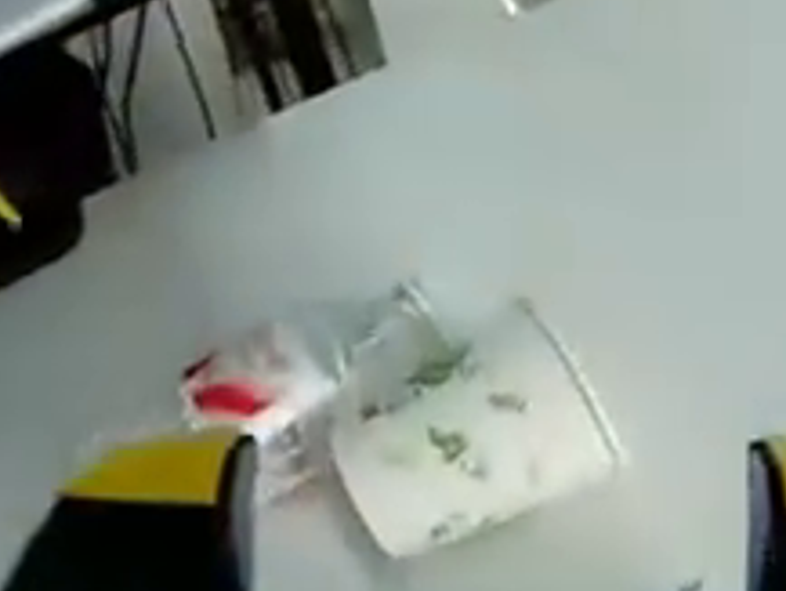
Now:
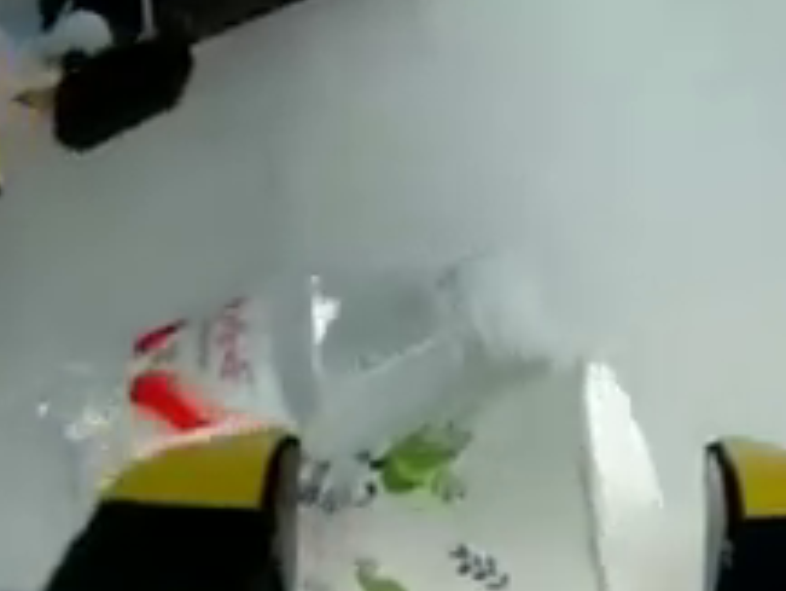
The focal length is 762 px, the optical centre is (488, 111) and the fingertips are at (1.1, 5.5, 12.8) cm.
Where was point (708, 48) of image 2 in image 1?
[523, 160]
